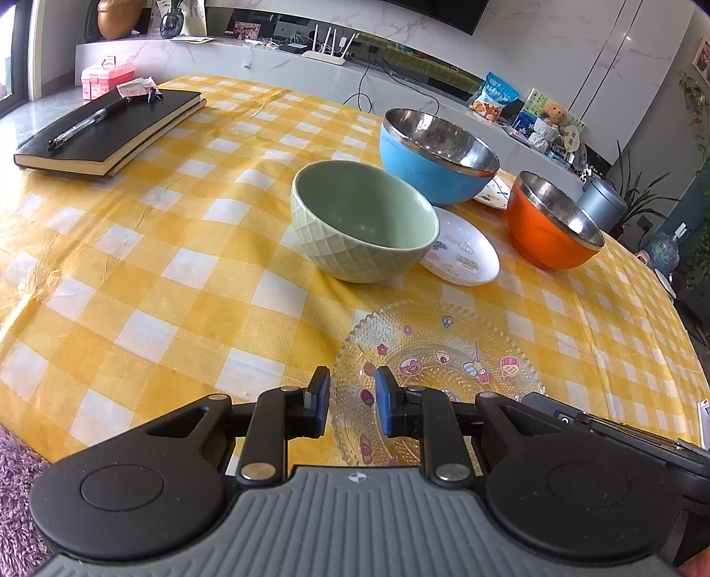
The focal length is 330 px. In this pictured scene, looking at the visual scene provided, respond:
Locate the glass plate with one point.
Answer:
[437,351]

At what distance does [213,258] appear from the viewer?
20.3cm

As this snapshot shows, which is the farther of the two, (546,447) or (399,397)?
(399,397)

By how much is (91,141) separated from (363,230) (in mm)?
276

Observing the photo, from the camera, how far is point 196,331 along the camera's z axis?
0.549 ft

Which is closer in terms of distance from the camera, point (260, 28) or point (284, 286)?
point (284, 286)

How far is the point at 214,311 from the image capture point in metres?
0.18

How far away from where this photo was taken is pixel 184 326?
167mm

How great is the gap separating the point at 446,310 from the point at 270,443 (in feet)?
0.56

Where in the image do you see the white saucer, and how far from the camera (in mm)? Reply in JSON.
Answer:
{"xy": [464, 253], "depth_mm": 296}

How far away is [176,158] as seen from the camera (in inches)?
10.42

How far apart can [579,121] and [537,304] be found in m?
1.86

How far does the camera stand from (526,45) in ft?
3.88

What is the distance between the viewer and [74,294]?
5.88 inches

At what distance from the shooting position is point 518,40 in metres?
1.17

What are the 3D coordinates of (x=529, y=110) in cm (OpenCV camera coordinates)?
(95.7, -102.6, 143.3)

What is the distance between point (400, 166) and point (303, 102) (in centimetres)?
28.0

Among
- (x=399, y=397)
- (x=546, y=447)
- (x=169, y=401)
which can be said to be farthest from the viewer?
(x=169, y=401)

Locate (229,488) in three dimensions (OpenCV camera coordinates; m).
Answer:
(-0.025, 0.038, 0.055)
